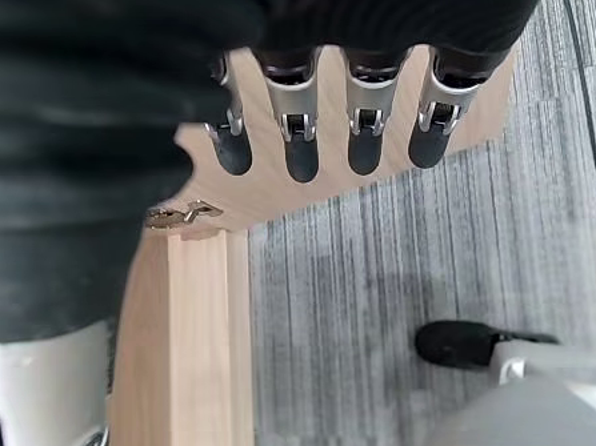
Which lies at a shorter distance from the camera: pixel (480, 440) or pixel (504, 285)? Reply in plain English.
Closer: pixel (480, 440)
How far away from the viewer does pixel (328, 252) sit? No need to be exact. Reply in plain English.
Depth: 67 cm.
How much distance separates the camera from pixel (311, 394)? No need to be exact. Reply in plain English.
Roughly 63 cm from the viewpoint.
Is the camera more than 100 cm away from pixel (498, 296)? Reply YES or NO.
NO
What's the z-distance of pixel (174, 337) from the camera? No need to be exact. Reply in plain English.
Maybe 66 cm.
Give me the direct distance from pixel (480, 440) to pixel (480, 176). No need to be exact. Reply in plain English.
Straight line: 50 cm.
